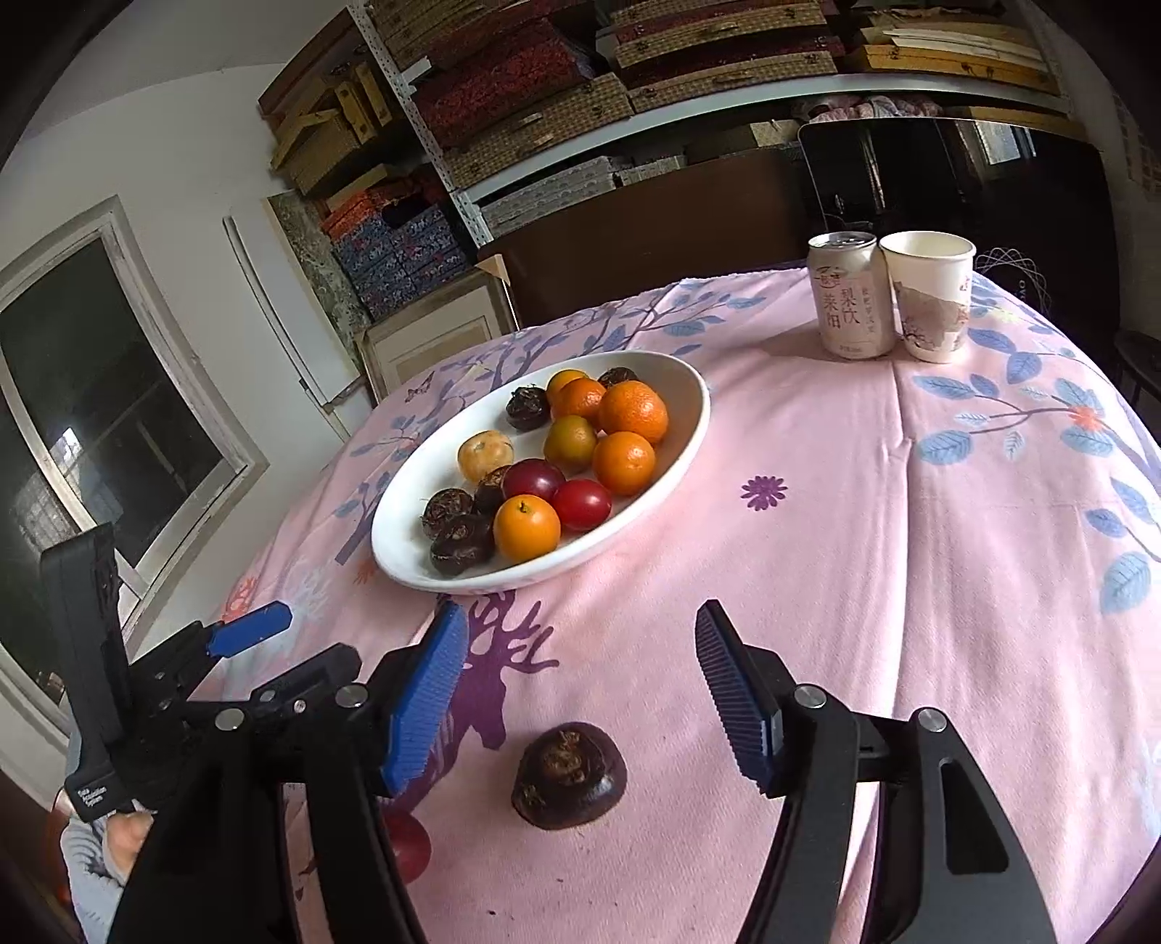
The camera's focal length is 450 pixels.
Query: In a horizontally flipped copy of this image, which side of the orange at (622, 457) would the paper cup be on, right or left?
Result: Left.
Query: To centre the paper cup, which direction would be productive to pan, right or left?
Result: Right.
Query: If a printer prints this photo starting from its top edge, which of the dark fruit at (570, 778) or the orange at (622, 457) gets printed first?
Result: The orange.
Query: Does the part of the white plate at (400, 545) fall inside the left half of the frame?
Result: Yes.
